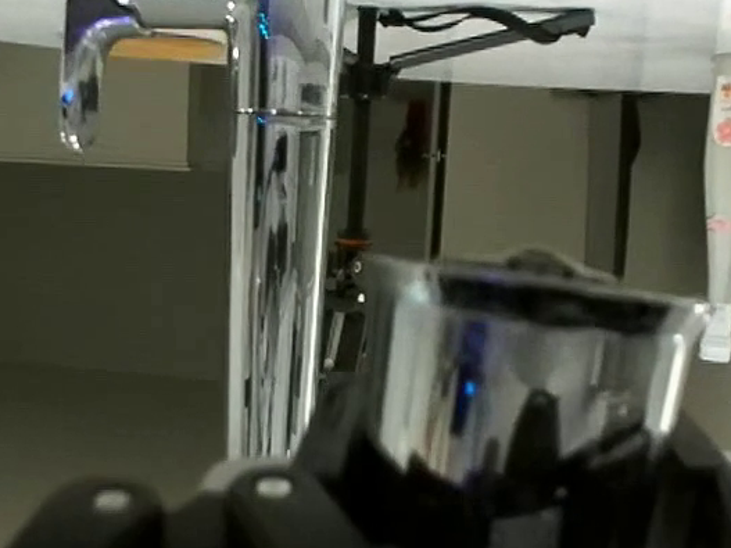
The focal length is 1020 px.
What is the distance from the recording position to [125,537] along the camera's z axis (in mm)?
110

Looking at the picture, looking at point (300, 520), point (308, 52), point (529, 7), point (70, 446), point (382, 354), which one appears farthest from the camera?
point (70, 446)

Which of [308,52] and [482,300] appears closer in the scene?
[482,300]

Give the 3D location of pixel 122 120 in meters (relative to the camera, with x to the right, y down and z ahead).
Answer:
(-1.313, -0.830, 5.454)

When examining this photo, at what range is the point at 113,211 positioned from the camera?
740.9cm

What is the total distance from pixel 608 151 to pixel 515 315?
5.109 m

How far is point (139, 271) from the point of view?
750.0 centimetres

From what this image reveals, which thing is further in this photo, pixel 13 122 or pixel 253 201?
pixel 13 122

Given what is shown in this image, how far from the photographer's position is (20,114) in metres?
5.424

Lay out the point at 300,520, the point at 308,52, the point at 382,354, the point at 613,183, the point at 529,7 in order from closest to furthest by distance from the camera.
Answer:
the point at 300,520
the point at 382,354
the point at 308,52
the point at 529,7
the point at 613,183

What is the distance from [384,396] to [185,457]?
6.027 m

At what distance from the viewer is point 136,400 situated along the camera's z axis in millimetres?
7167

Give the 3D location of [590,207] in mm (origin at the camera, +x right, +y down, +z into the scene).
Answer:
(1100, -325, 5149)

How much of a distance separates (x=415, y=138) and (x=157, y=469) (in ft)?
9.157

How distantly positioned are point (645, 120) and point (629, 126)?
10.4cm

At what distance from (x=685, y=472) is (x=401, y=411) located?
0.126ft

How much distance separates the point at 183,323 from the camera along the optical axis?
7550mm

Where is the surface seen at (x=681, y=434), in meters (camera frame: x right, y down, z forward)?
(0.043, 0.022, 0.143)

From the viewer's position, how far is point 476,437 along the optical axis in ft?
0.424

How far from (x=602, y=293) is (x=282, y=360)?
8.61 inches

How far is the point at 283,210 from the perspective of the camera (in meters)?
0.337

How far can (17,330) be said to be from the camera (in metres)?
7.818

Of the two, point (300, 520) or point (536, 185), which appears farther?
point (536, 185)
